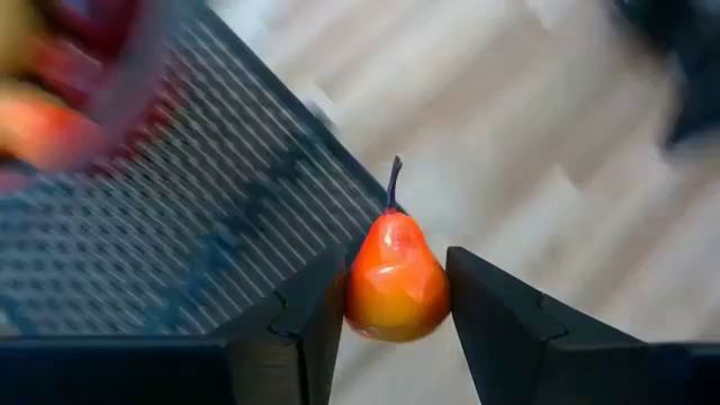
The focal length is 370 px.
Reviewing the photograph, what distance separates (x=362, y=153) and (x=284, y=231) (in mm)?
170

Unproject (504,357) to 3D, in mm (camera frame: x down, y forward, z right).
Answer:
(29, 70, 27)

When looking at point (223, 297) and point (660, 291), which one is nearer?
point (223, 297)

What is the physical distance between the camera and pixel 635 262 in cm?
37.8

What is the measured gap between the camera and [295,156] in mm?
226

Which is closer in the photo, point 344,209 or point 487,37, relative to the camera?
point 344,209

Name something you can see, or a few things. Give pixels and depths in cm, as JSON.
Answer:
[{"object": "small pear", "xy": [393, 280], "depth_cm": 9.6}]

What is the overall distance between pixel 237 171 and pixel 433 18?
291mm

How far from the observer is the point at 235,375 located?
0.119 feet

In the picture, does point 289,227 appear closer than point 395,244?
No

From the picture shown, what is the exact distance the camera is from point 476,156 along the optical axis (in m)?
0.379

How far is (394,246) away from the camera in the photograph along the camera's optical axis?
10.0cm

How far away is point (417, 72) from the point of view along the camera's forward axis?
1.260ft

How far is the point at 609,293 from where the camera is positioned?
373 millimetres

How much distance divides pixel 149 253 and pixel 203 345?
8.34 inches

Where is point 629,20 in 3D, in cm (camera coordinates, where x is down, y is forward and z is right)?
(-20.9, 40.6, 29.9)

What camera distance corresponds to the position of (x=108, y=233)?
21.4 cm

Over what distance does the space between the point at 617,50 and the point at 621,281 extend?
0.832ft
